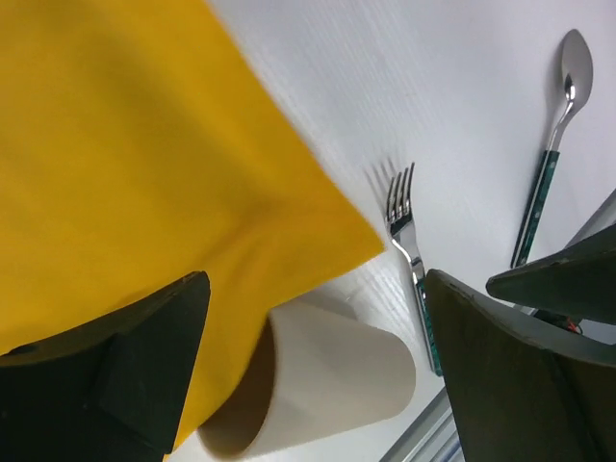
depth reading for the surface at 583,360: 2.5 in.
farthest of the surface at 375,38 and the surface at 112,99: The surface at 375,38.
camera range to the surface at 284,72: 8.0 in.
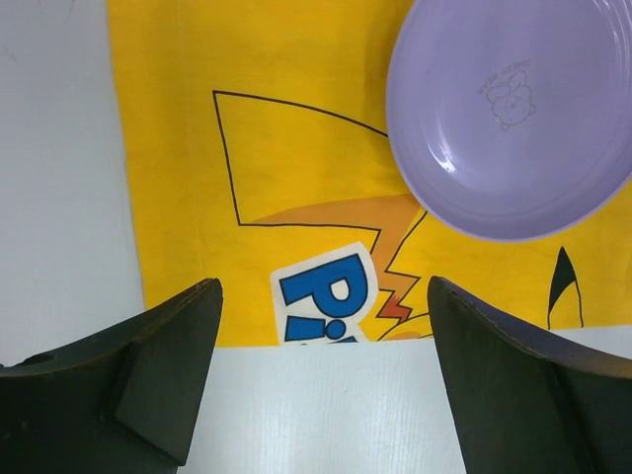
depth reading for the surface at 516,385: 3.2 in.
farthest of the surface at 259,100 and the surface at 390,282: The surface at 390,282.
camera range to the surface at 77,330: 11.3 in.
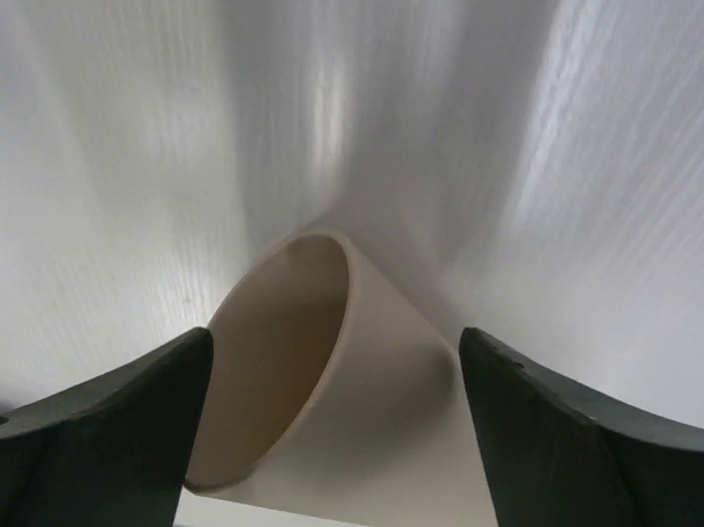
depth reading for the surface at 598,16: 4.3 in.
farthest of the surface at 67,15 and the surface at 530,416: The surface at 67,15.
camera range to the surface at 438,19: 4.5 in.
